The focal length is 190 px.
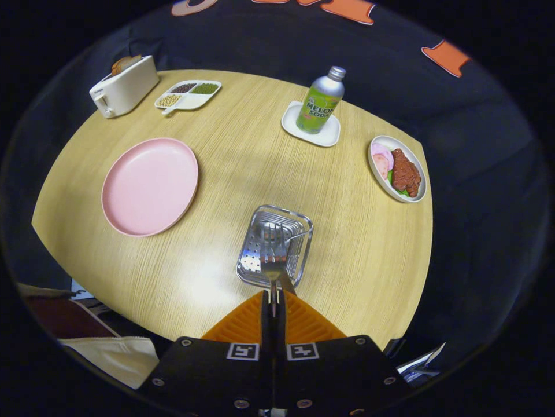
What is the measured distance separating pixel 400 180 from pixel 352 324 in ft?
1.19

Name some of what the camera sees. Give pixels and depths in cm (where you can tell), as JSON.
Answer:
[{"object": "fork", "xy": [274, 255]}, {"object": "small white dish", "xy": [329, 137], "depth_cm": 38.8}, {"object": "counter", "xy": [246, 168], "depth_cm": 33.5}]

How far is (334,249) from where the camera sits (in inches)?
12.44

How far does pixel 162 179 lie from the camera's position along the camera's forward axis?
0.29m

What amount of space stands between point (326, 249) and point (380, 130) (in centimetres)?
42.3

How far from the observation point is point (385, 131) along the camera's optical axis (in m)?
0.45

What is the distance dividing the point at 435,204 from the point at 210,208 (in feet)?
2.24

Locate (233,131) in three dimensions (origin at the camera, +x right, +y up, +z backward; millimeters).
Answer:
(-89, 183, -356)

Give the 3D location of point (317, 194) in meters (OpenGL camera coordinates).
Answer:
(0.073, 0.030, -0.344)

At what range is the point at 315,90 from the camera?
10.29 inches

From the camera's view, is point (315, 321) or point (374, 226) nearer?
point (315, 321)

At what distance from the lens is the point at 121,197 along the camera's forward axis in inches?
10.38

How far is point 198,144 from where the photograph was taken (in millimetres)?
332

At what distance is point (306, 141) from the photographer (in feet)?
1.25

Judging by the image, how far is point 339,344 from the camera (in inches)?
2.35

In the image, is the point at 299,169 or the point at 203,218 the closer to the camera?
the point at 203,218

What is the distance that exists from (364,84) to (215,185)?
1.906ft

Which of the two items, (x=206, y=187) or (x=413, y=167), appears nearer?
(x=206, y=187)
